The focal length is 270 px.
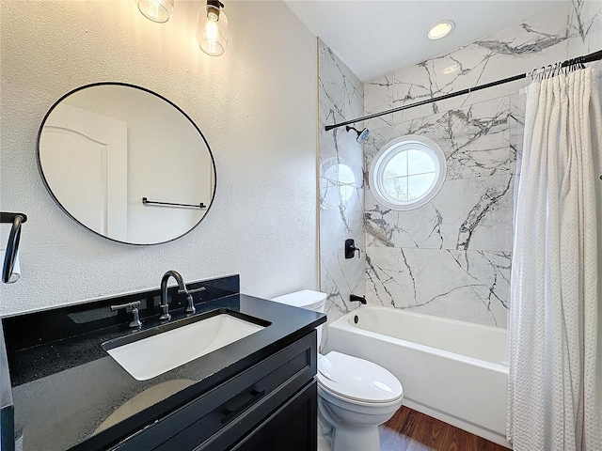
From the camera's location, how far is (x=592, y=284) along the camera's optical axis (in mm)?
1154

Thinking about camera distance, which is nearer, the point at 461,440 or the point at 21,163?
the point at 21,163

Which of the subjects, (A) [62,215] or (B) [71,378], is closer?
(B) [71,378]

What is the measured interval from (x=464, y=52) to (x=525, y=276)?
1887 mm

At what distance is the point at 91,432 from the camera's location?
0.45 metres

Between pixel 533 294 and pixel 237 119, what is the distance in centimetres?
174

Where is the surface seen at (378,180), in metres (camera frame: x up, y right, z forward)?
(0.44, 0.76, 2.61)

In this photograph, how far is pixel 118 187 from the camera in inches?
39.0

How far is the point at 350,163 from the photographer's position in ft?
7.93

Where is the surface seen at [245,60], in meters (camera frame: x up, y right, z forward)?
(0.91, -0.31, 1.46)

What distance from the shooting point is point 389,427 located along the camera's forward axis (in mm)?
1663

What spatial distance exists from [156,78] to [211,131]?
0.96 feet

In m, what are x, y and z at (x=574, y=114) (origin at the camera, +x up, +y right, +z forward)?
(0.53, 1.30, 1.26)

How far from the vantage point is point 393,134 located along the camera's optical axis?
2467 millimetres

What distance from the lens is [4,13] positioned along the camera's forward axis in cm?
76

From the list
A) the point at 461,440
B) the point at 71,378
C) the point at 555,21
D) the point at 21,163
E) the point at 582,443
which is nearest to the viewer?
the point at 71,378

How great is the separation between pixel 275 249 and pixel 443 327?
1603mm

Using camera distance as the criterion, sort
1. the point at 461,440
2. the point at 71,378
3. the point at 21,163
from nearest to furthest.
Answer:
1. the point at 71,378
2. the point at 21,163
3. the point at 461,440

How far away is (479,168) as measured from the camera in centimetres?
209

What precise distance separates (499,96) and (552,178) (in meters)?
1.10

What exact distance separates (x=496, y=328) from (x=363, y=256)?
1.15 meters

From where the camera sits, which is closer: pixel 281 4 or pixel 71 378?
pixel 71 378

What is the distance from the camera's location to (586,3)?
1.48 metres
